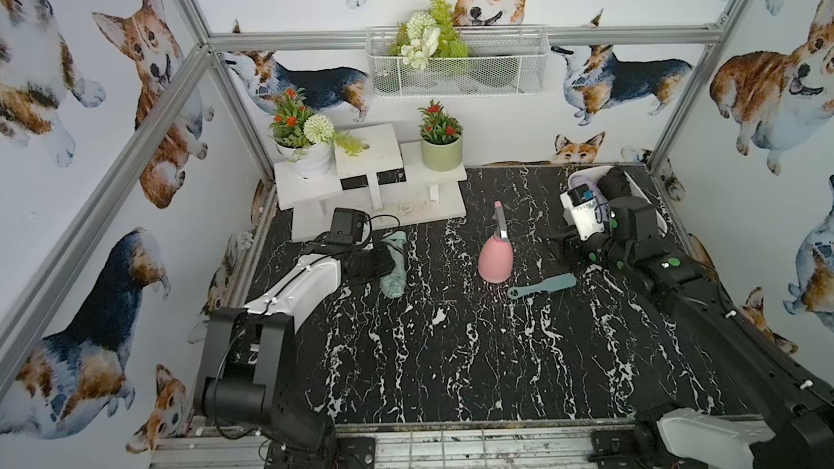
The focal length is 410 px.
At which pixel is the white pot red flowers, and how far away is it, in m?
(307, 141), 0.899 m
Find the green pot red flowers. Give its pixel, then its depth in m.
(441, 135), 0.926 m
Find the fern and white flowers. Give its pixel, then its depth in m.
(425, 36), 0.804 m
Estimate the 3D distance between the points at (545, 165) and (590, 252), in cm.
62.2
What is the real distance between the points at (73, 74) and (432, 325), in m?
0.77
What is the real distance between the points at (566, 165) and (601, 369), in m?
0.62
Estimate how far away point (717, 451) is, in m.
0.55
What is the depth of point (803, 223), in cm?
74.7
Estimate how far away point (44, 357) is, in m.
0.56
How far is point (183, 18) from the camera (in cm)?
87.4
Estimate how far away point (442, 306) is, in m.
0.95
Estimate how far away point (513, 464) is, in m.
0.75
